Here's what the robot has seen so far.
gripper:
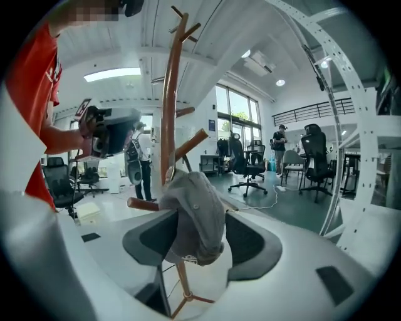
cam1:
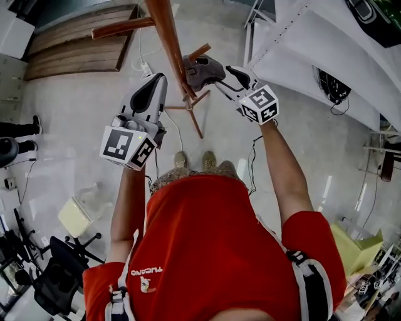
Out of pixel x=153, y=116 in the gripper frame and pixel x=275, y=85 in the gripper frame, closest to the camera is pixel x=153, y=116 in the gripper frame.
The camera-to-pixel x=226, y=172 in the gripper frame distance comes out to 3.9 m.
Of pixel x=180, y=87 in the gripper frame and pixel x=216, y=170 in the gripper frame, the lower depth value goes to pixel x=180, y=87 in the gripper frame.
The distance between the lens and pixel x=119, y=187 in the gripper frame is 2.2 m.
